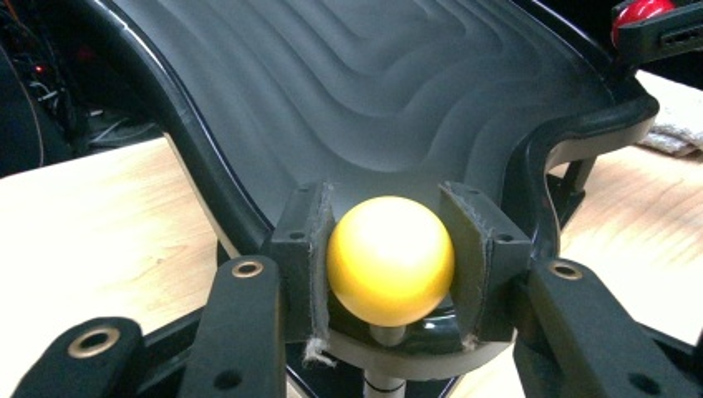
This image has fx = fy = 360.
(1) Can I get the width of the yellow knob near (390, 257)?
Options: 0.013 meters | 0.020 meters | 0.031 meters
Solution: 0.031 meters
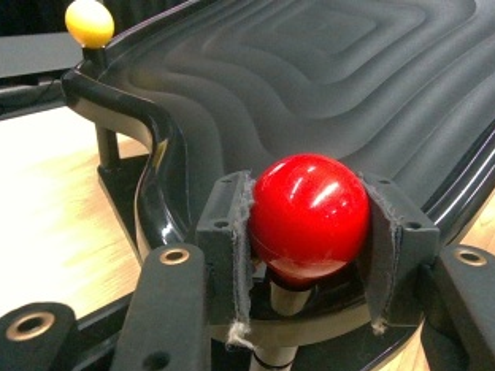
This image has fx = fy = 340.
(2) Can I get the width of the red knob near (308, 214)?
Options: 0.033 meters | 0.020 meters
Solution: 0.033 meters
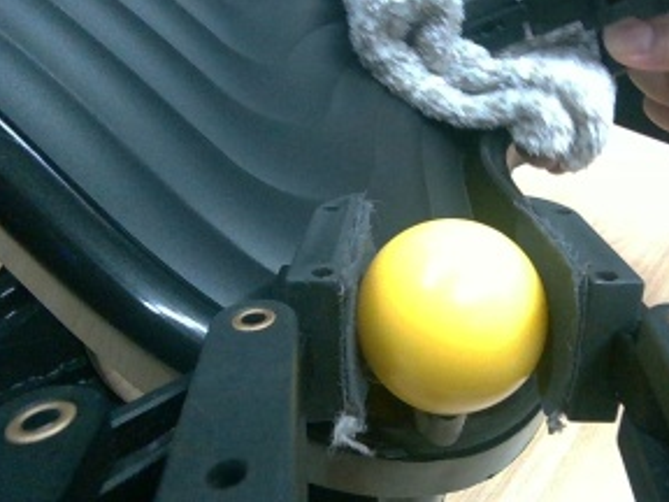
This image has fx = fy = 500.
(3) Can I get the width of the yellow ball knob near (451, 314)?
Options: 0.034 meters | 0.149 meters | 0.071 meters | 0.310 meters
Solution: 0.034 meters
